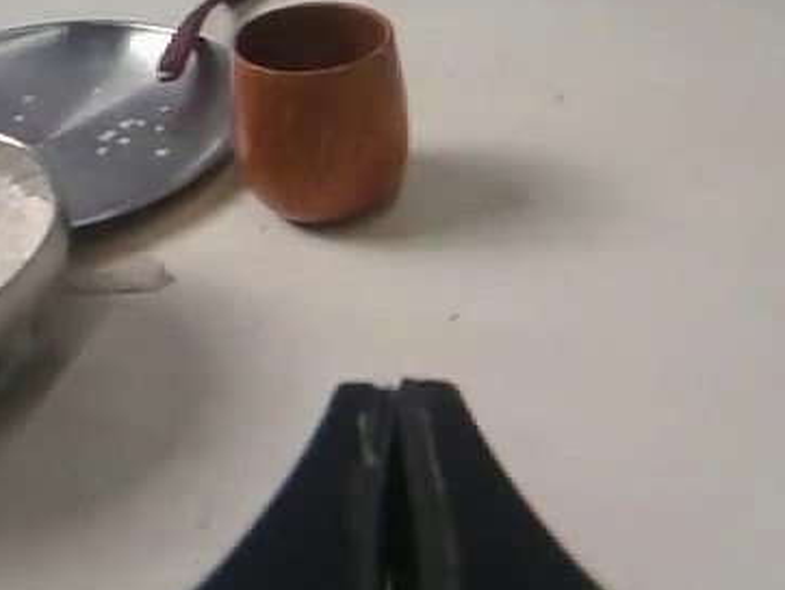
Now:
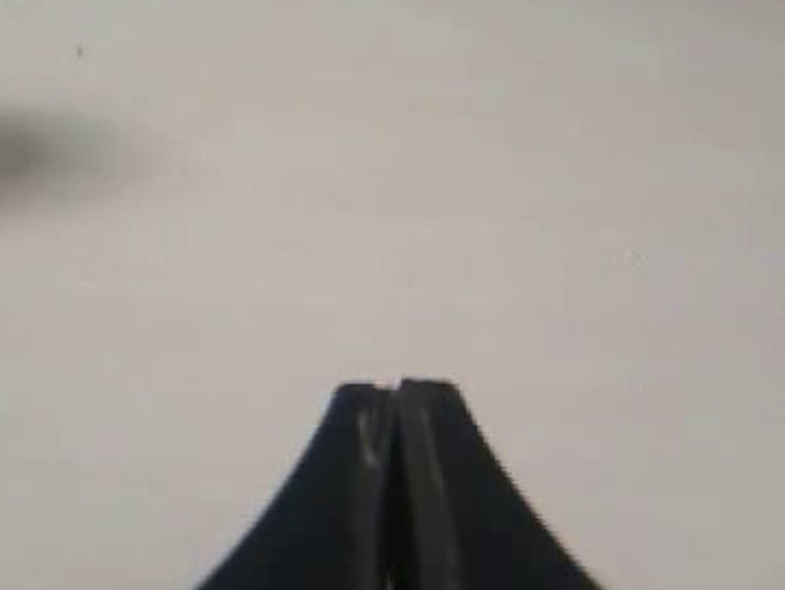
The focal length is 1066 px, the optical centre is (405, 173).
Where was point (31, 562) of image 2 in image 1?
hidden
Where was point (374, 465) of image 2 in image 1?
on the gripper
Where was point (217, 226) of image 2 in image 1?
[700, 278]
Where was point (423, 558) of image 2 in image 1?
on the gripper
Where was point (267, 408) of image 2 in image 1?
[761, 474]
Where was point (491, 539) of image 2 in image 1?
on the gripper
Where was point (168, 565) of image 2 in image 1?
out of view
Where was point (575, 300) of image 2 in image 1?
out of view
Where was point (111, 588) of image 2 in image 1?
out of view
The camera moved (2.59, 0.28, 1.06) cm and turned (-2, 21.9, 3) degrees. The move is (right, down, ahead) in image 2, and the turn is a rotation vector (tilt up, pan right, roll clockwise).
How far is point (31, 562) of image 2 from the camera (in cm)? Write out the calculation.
Same point in image 1: hidden, so can't triangulate
Depth by eye: about 28.9 cm
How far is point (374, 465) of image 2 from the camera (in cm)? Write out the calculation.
Same point in image 1: it moves with the camera, so can't triangulate
Depth by eye: about 9.5 cm
